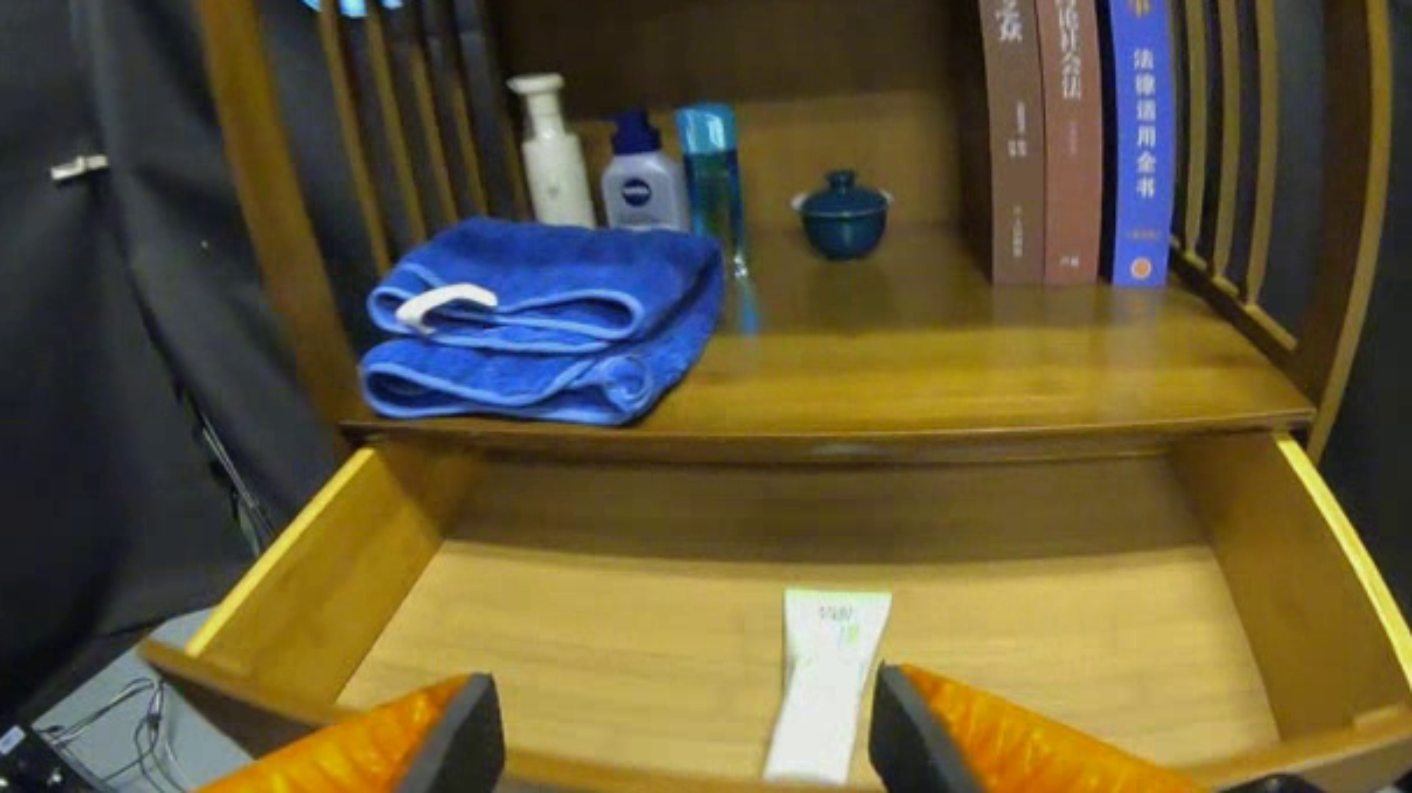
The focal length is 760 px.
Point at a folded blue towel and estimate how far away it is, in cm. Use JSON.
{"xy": [537, 320], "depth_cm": 39.1}
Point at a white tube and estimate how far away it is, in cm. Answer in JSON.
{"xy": [825, 682], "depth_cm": 32.6}
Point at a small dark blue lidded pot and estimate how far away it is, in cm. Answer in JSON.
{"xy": [843, 215], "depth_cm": 52.5}
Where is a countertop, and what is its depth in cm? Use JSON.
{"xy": [997, 367], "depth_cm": 38.1}
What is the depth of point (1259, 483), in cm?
31.0
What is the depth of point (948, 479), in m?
0.456
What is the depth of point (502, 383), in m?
0.378
